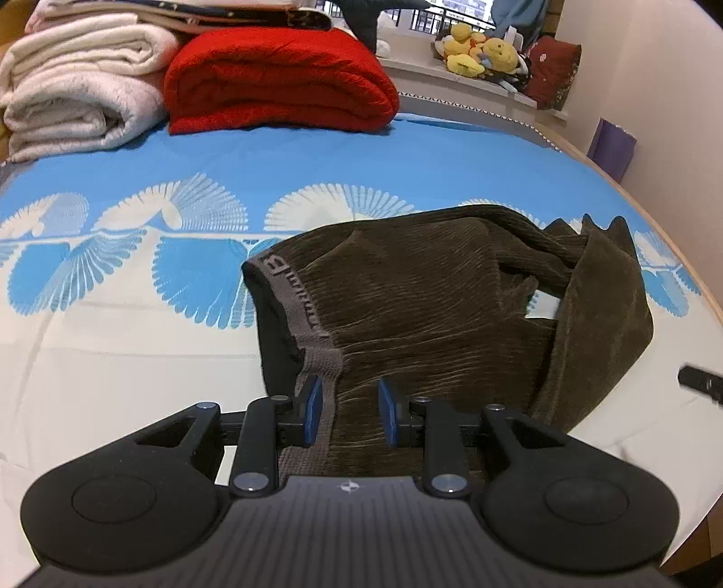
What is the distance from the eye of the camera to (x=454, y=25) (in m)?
1.10

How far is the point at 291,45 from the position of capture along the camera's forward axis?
581 mm

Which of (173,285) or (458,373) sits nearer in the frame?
(458,373)

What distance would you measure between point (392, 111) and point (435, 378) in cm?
72.1

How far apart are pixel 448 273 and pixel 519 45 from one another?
70.56 inches

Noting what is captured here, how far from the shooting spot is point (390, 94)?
734mm

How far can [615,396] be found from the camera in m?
0.36

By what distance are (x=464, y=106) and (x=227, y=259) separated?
49.42 inches

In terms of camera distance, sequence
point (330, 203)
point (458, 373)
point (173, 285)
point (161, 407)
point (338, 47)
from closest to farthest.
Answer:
point (161, 407) < point (458, 373) < point (173, 285) < point (330, 203) < point (338, 47)

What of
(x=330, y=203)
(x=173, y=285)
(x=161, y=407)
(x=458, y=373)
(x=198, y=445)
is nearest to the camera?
(x=198, y=445)

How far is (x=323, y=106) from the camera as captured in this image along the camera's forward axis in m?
0.73

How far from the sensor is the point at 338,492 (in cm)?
5.9

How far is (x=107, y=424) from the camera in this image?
0.834 ft

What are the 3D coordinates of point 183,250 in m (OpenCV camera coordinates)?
(-0.234, -0.072, 0.426)

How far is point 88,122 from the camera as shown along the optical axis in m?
0.57

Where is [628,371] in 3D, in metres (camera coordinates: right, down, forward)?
(0.441, 0.109, 0.396)

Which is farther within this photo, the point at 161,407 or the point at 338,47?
the point at 338,47

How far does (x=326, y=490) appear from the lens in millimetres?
59

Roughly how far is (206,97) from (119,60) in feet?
0.93

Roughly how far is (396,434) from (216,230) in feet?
1.48

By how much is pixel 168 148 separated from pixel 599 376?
2.943ft

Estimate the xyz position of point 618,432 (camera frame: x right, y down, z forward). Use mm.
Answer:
(360, 175, 324)

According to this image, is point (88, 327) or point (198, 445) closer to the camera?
point (198, 445)
